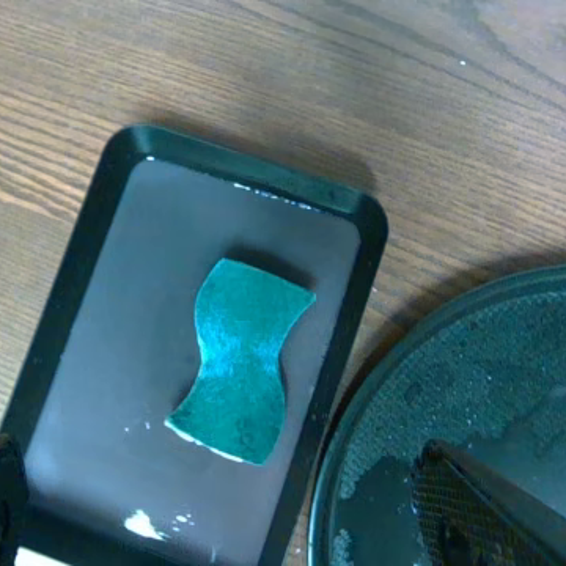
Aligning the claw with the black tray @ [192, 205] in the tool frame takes 1.9 centimeters left and 3.7 centimeters down.
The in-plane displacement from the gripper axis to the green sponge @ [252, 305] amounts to 2.1 centimeters right and 8.1 centimeters down.
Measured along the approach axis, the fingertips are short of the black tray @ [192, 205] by 27.8 centimeters.
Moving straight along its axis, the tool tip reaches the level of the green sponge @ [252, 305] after 21.1 centimeters.
